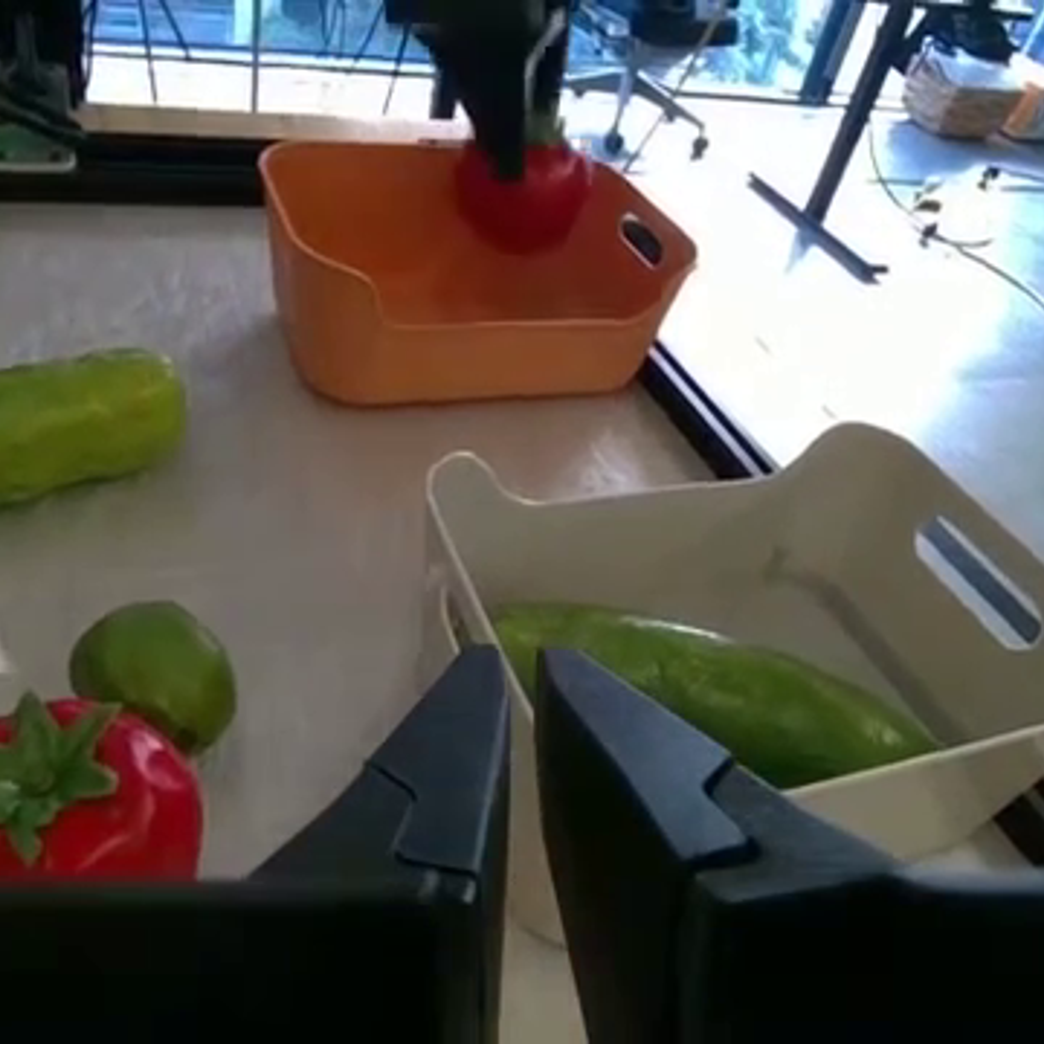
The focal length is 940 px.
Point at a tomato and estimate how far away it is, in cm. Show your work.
Location: (523, 192)
Endpoints: (456, 200), (587, 200)
Apparent size = 587 - 456 = 131 px
True size ≈ 7.0 cm
Depth = focal length · true size / apparent size = 940 · 7.0 / 131 = 50.2 cm
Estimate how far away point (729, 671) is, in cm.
30.1
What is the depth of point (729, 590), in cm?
38.3
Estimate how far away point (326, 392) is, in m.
0.452
